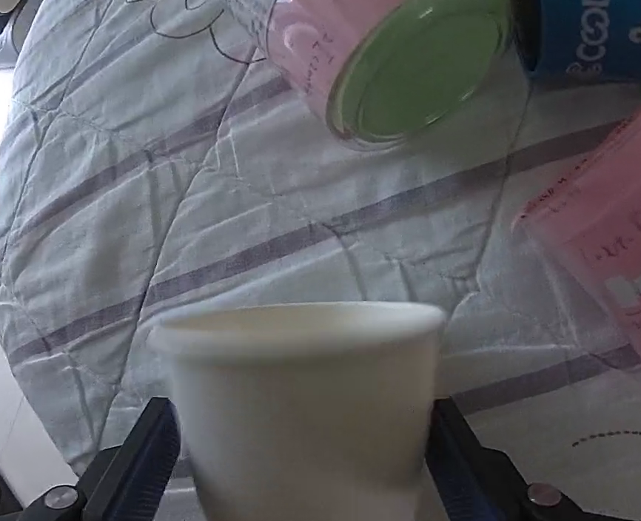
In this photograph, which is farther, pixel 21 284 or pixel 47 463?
pixel 47 463

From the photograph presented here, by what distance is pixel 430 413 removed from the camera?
10.5 centimetres

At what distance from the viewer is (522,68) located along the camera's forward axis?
139mm

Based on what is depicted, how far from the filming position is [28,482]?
107.9 cm

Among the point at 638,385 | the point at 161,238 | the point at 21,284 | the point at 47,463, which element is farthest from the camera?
the point at 47,463

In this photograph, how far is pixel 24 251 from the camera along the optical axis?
0.645ft

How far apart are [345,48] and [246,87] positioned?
82 mm

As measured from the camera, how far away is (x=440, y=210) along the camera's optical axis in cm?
14.3

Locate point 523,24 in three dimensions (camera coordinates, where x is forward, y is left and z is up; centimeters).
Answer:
(11.2, -6.0, 7.0)

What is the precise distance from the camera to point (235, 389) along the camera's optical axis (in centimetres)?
8.5

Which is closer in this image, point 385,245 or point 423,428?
point 423,428

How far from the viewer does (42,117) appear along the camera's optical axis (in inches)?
8.18

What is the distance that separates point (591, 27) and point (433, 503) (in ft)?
0.484

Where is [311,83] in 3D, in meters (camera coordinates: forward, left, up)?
(0.110, 0.002, 0.045)

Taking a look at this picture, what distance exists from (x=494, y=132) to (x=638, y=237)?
7.2 centimetres

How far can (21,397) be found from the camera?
111.5 centimetres

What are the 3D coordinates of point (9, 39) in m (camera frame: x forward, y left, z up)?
(1.113, 0.999, 0.751)

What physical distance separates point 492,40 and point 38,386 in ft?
0.772

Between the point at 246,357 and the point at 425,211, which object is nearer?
the point at 246,357

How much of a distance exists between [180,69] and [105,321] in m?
0.112

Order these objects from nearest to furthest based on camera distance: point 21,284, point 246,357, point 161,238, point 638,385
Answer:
point 246,357
point 638,385
point 161,238
point 21,284

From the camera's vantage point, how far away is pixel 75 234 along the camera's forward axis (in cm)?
18.6

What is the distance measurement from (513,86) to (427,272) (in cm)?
7.2
